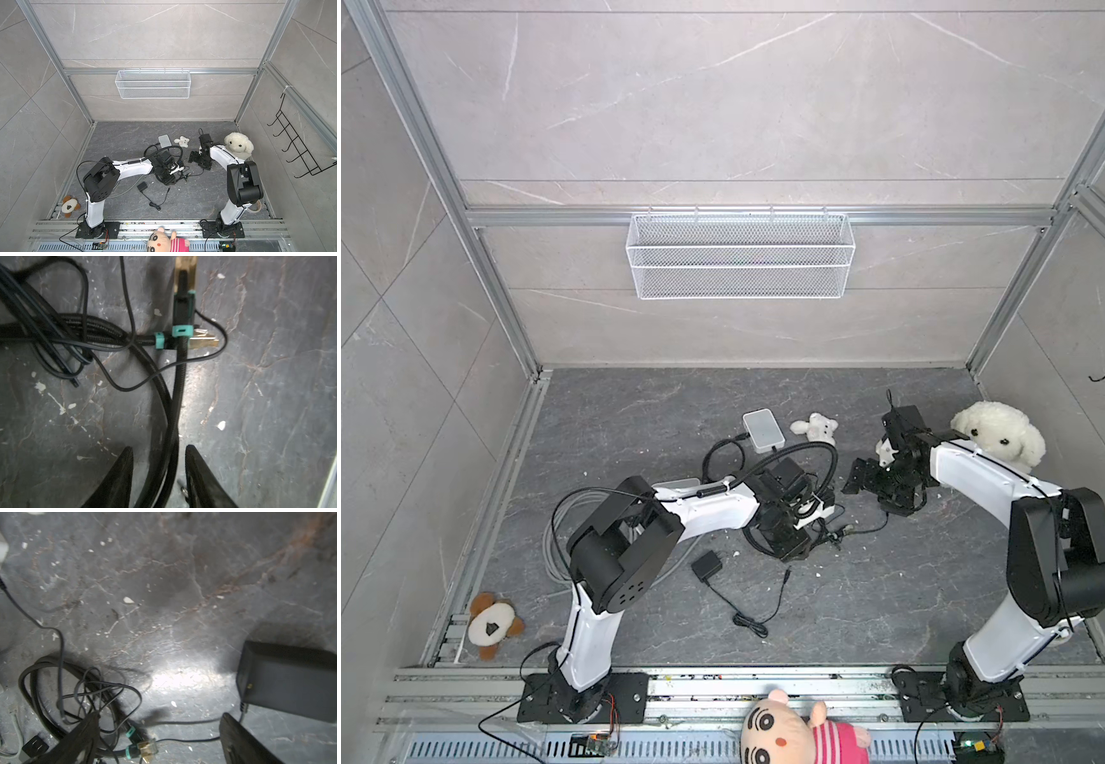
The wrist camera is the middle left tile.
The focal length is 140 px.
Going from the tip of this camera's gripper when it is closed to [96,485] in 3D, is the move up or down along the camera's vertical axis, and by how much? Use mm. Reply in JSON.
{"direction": "down", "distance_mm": 18}

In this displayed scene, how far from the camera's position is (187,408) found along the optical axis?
11.1 centimetres

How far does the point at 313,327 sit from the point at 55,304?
21.9cm

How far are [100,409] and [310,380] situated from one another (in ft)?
0.640

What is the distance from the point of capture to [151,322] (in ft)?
0.316

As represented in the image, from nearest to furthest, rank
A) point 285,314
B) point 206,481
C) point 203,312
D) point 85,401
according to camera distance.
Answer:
point 206,481 → point 85,401 → point 203,312 → point 285,314

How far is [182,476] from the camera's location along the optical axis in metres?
0.114

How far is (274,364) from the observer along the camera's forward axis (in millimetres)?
135

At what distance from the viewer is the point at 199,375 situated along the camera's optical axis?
111mm

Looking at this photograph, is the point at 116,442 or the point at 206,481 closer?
the point at 206,481

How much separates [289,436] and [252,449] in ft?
0.148

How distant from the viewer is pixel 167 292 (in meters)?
0.098

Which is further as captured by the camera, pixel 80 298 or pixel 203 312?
pixel 203 312

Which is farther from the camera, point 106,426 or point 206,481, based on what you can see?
point 106,426

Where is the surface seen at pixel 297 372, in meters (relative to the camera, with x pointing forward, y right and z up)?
(0.144, 0.122, 0.009)

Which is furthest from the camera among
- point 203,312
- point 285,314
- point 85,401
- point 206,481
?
point 285,314

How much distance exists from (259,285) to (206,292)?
0.051 meters

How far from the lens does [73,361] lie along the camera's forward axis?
8.3 cm

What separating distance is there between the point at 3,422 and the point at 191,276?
0.424ft

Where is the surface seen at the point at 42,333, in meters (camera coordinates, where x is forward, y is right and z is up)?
(0.073, -0.071, 0.026)

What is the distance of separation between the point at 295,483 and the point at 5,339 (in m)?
0.260

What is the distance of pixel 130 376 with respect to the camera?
0.095 metres

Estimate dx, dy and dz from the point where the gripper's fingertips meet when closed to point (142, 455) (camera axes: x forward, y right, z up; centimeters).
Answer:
(0.7, -1.1, -0.3)

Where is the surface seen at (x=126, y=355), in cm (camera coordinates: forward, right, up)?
(9.3, -2.9, 1.7)

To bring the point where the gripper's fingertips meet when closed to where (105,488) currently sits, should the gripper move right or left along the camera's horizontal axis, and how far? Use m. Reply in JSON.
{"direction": "left", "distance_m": 0.020}

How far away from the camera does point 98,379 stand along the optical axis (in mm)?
89

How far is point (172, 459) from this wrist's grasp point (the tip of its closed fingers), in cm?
1.0
